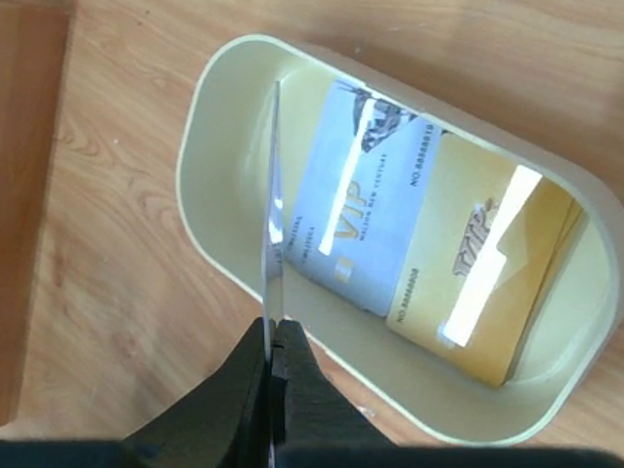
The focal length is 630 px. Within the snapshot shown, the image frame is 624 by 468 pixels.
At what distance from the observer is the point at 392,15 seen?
0.261m

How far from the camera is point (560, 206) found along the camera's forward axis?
0.219m

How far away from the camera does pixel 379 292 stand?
0.881 ft

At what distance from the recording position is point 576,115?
0.727 ft

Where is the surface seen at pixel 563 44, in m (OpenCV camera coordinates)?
(0.087, -0.066, 0.221)

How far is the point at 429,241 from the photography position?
0.827 ft

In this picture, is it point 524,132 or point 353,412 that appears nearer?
point 353,412

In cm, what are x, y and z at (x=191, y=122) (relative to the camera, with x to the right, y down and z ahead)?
(-5.3, -4.9, 27.9)

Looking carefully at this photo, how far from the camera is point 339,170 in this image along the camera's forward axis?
0.899ft

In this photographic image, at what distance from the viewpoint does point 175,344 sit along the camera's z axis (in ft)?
1.236

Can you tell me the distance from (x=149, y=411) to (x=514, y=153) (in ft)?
0.995

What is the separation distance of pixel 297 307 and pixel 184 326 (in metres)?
0.123

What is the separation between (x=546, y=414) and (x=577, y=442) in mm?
49

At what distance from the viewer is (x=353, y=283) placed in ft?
0.907

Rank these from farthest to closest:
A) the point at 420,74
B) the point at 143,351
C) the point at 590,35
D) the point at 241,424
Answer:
the point at 143,351 → the point at 420,74 → the point at 590,35 → the point at 241,424

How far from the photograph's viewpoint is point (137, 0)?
35.9 centimetres

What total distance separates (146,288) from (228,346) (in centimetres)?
7.4

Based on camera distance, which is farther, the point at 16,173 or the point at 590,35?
the point at 16,173

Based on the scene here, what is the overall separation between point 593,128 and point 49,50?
1.084 feet

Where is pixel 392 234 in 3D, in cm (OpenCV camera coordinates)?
(3.3, 0.0, 26.2)

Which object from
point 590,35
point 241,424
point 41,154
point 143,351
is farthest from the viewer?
point 41,154

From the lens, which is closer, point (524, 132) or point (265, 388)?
point (265, 388)

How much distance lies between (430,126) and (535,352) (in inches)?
3.68
